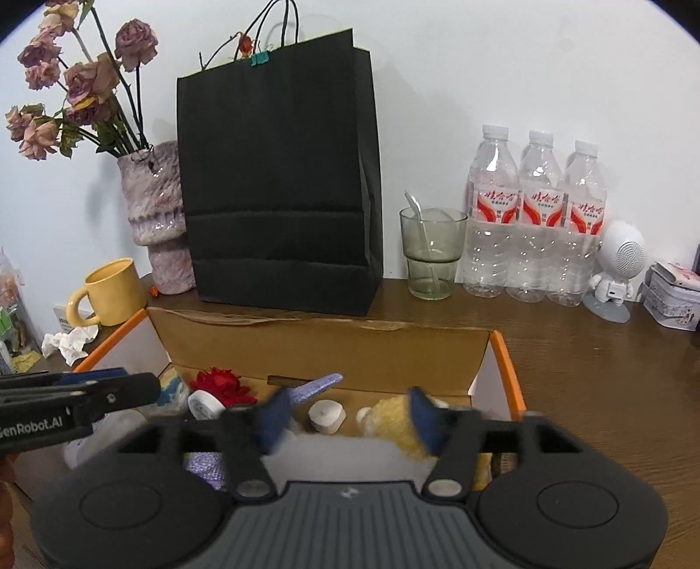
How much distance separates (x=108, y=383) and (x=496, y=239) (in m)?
0.410

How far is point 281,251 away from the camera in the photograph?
0.384 meters

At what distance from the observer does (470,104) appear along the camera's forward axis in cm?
33.7

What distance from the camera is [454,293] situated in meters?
0.435

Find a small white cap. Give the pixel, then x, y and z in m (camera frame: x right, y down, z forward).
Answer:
[326, 414], at (-0.020, 0.076, 0.243)

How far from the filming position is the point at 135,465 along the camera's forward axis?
5.4 cm

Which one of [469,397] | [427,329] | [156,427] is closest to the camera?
[156,427]

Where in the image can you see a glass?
(431,254)

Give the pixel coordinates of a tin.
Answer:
(676, 298)

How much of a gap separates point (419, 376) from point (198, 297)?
1.150ft

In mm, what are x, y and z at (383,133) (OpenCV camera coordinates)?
(42, -243, 388)

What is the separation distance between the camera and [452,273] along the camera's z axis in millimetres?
401

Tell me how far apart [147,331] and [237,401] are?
13.8cm

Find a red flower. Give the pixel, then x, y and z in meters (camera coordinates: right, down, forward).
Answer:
[221,381], at (-0.103, 0.052, 0.238)

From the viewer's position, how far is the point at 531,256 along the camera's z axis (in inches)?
14.80

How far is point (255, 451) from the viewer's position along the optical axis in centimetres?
6.9

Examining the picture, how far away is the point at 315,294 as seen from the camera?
39.9 centimetres

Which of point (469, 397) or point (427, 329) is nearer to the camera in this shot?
point (427, 329)

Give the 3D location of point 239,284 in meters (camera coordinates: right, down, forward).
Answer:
(-0.152, -0.041, 0.422)

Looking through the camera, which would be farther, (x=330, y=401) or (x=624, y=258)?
(x=624, y=258)

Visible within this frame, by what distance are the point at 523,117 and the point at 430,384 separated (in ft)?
1.178
